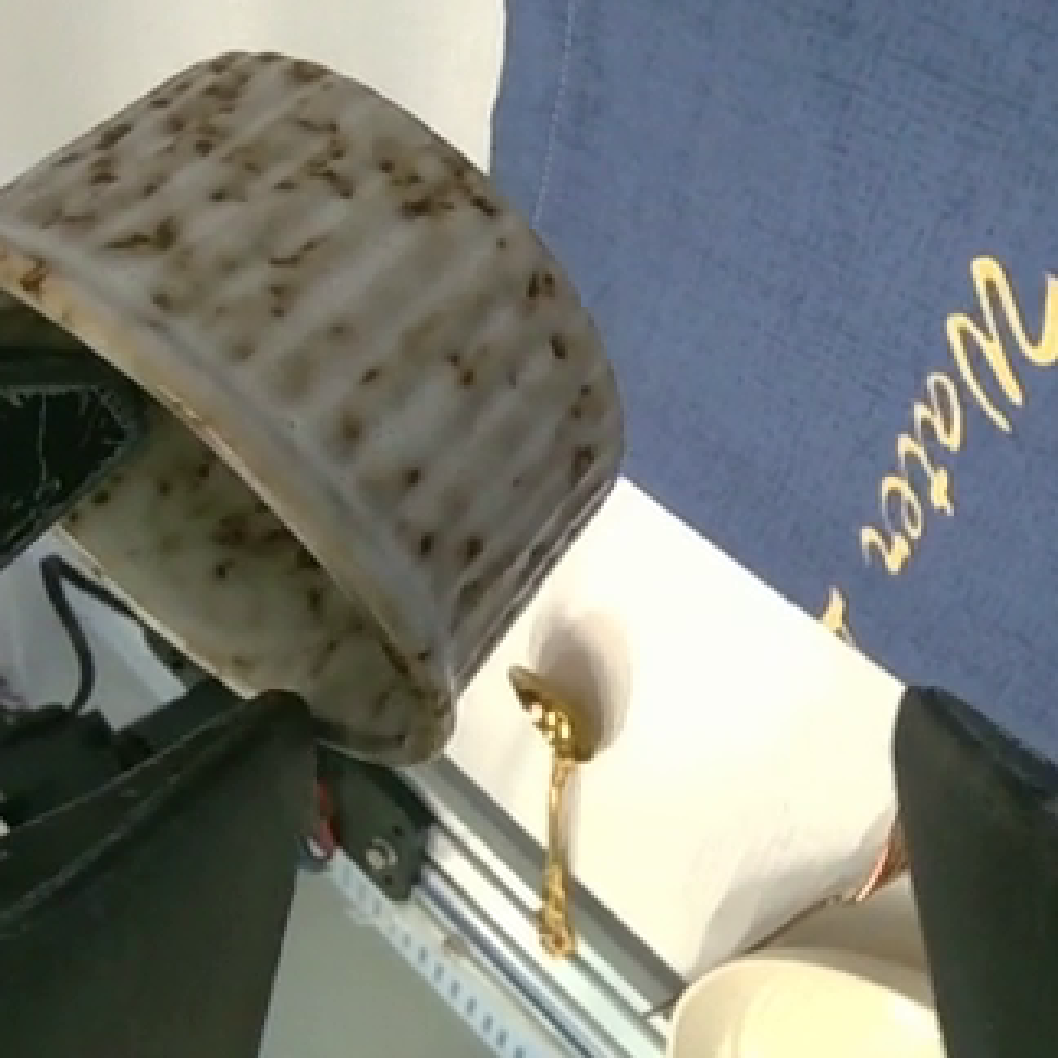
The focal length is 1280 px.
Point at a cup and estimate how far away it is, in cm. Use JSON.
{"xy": [288, 354], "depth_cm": 10.4}
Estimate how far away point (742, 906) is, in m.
0.42
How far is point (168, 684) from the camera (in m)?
0.65
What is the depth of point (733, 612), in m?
0.36
